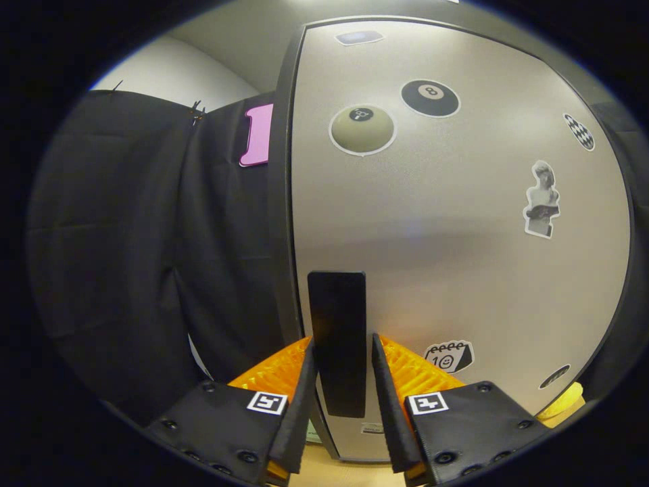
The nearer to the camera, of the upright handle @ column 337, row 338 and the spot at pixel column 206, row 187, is the upright handle @ column 337, row 338.
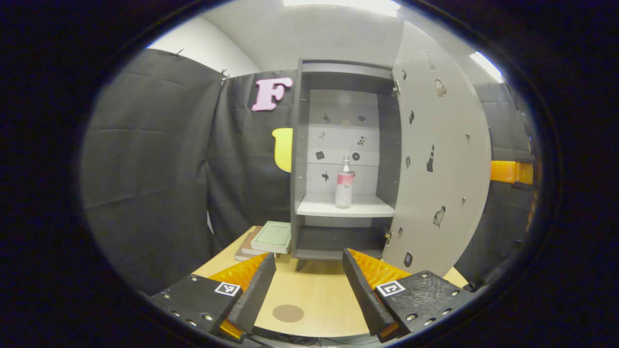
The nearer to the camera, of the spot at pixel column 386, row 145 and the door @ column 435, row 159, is the door @ column 435, row 159.
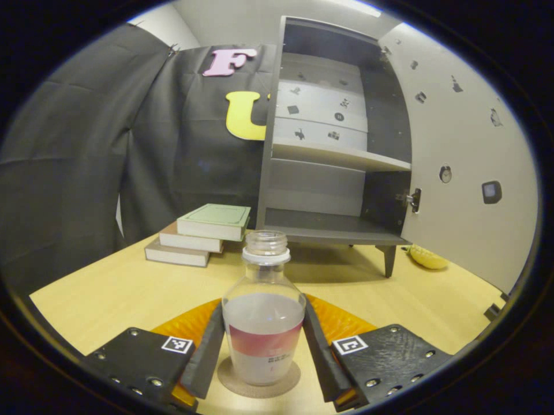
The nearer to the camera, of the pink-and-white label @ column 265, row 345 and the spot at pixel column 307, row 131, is the pink-and-white label @ column 265, row 345.
